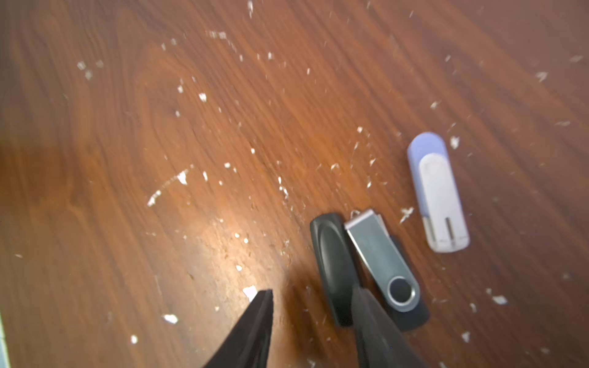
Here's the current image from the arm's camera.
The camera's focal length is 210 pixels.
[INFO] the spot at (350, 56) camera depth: 148 millimeters.
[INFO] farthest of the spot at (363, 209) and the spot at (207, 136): The spot at (207, 136).
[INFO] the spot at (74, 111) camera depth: 155 millimeters.
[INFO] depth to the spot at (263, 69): 151 millimeters.
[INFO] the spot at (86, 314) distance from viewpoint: 122 millimeters.
